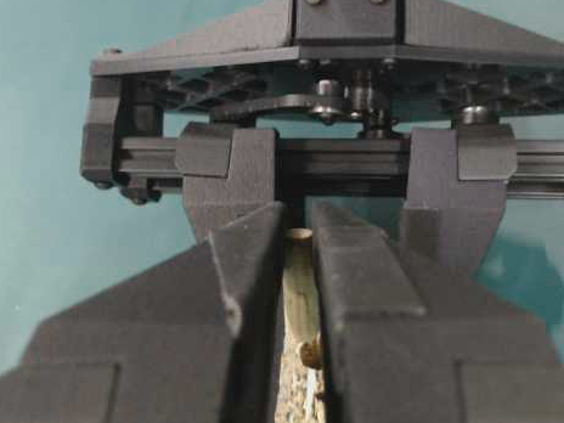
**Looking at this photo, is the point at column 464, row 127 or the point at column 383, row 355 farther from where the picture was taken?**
the point at column 464, row 127

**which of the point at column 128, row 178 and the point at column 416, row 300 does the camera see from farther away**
the point at column 128, row 178

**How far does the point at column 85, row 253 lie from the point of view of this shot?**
28.3 cm

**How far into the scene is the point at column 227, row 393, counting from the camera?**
8.7 cm

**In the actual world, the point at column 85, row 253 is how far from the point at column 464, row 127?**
14.4 cm

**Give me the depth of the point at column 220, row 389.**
8.3 cm

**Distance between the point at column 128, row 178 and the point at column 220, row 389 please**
16.1 cm

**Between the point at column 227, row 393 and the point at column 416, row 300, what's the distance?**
2.6 cm

